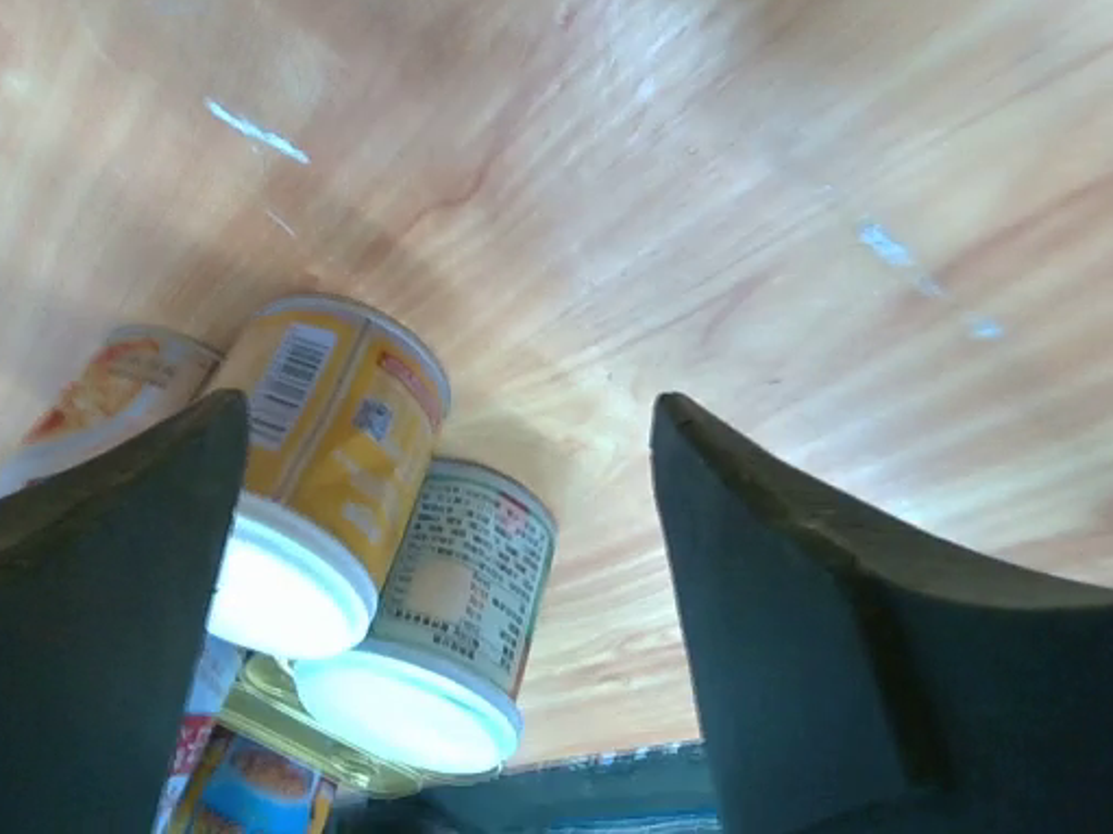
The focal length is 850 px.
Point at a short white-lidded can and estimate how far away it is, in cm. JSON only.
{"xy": [425, 693], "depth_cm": 22.6}
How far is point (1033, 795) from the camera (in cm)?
5.2
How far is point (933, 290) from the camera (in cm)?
18.2
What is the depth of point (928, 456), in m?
0.21
